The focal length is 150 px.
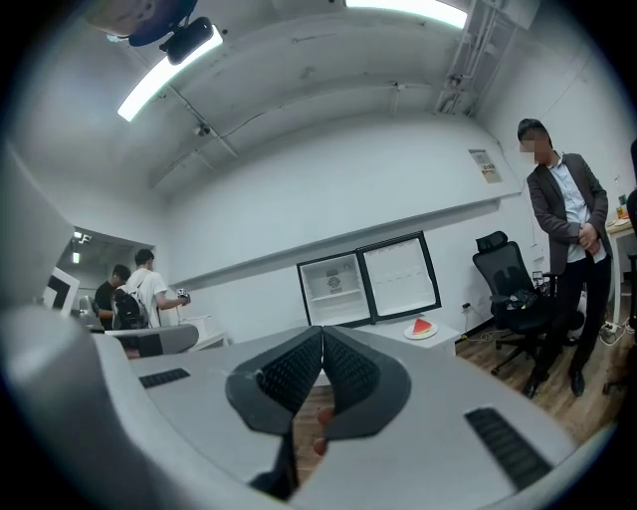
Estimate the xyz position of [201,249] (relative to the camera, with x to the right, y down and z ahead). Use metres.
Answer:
(-1.554, -0.055, 1.620)

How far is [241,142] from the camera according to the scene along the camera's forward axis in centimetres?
163.1

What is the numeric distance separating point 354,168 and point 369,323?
146.3 centimetres

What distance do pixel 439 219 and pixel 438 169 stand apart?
58.2cm

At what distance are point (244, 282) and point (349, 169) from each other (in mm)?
1710

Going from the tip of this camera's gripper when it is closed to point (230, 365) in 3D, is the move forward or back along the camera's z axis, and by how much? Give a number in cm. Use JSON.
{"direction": "back", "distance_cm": 5.6}

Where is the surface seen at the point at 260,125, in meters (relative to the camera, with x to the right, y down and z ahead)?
(-0.797, -1.631, 1.482)

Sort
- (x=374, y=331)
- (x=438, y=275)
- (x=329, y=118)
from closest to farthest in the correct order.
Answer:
(x=374, y=331) → (x=438, y=275) → (x=329, y=118)

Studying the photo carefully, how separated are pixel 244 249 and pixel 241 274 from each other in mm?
326

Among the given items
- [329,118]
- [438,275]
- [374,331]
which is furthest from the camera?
[329,118]

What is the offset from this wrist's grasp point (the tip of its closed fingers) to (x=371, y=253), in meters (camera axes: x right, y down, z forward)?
(0.292, -0.055, 0.753)

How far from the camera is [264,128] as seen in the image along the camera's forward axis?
5.087ft

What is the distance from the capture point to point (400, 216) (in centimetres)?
132.0

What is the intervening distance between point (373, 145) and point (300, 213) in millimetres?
1175

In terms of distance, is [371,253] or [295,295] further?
[295,295]

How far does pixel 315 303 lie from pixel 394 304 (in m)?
0.578

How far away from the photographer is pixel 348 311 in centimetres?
107.6

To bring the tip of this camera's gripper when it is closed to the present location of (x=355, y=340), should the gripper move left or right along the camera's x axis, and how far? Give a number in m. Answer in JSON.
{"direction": "right", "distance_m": 0.027}

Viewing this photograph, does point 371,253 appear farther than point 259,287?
No

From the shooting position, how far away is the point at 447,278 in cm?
127.9

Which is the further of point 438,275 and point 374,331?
point 438,275

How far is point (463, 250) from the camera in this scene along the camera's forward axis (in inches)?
50.70

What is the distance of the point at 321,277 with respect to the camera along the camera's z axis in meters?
1.145

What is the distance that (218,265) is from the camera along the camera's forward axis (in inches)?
60.79

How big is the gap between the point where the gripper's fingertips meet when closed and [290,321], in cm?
153.1

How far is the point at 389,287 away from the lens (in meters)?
0.807

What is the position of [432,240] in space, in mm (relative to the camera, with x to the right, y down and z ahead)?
(1134, -138, 1364)
